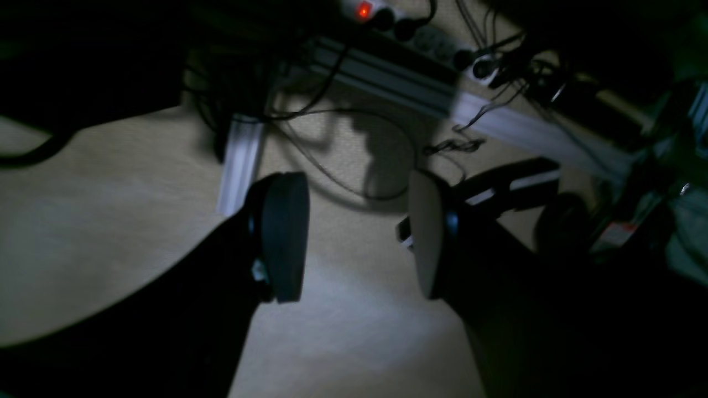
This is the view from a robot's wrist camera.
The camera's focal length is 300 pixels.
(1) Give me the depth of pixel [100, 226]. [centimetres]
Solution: Close to 26.4 cm.
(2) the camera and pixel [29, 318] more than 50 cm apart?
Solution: nope
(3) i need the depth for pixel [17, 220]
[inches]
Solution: Maybe 10.2 in.
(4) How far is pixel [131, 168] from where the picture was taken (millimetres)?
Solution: About 246 mm.
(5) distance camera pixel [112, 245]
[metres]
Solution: It's about 0.272 m away.
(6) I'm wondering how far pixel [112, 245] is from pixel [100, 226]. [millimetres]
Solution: The distance is about 20 mm.
